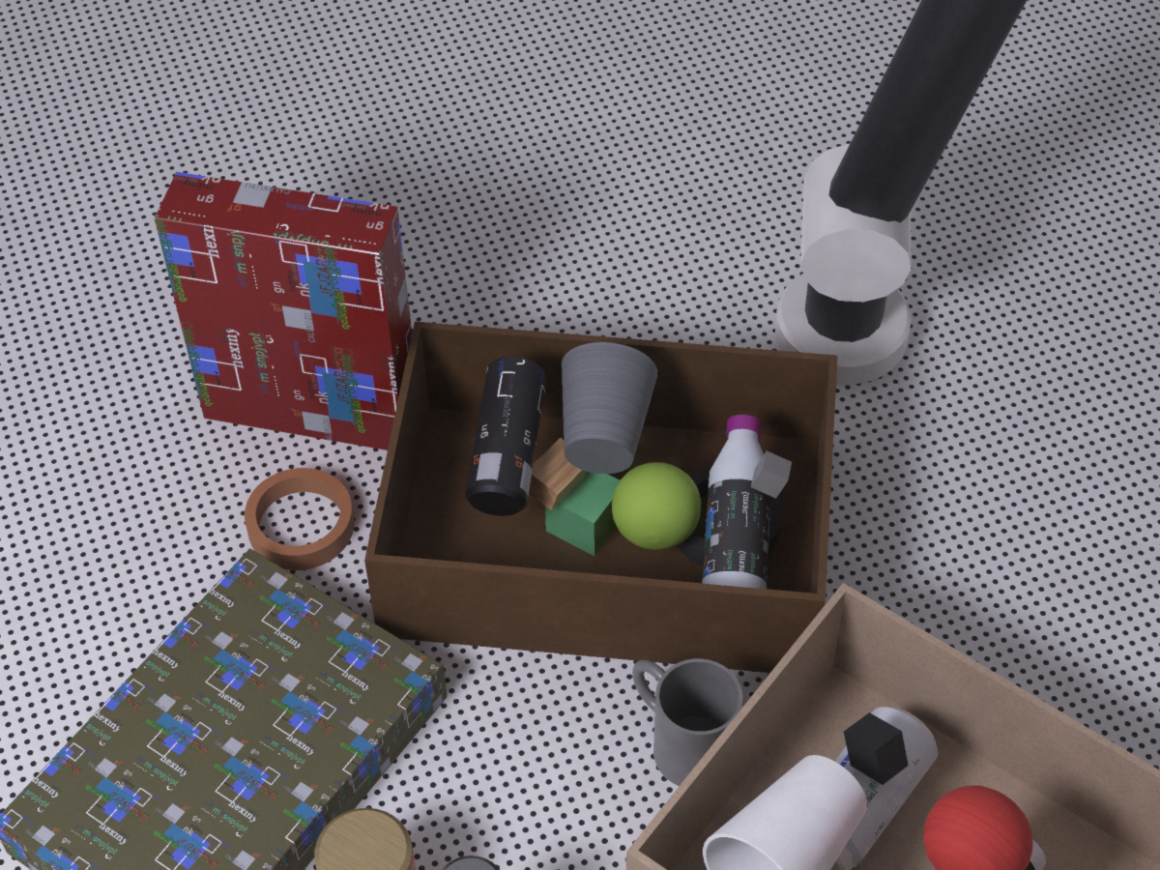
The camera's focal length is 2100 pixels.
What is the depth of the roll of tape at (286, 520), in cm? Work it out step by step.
Physical size ≈ 9.4 cm
Opposite edges: (246, 529), (350, 508)
Size in the image = √((350 − 246)² + (529 − 508)²) = 106 px
Distance from the camera = focal length × physical size ÷ size in the image = 2100 × 9.4 ÷ 106 = 186.2 cm
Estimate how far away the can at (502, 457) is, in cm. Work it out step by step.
Physical size ≈ 14.1 cm
Opposite edges: (493, 514), (519, 356)
Size in the image = √((519 − 493)² + (514 − 356)²) = 160 px
Distance from the camera = focal length × physical size ÷ size in the image = 2100 × 14.1 ÷ 160 = 185.1 cm
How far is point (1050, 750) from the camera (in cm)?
168.2
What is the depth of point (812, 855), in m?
1.56
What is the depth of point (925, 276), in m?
2.08
